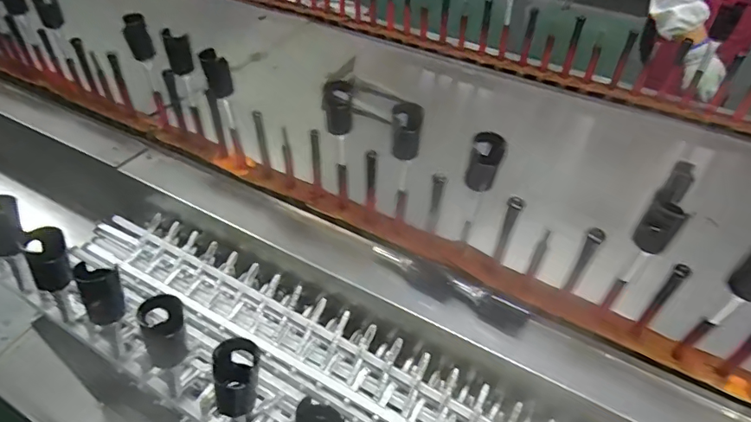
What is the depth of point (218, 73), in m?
0.760
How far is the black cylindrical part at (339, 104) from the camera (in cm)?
70.0
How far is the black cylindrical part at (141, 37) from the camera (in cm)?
85.2
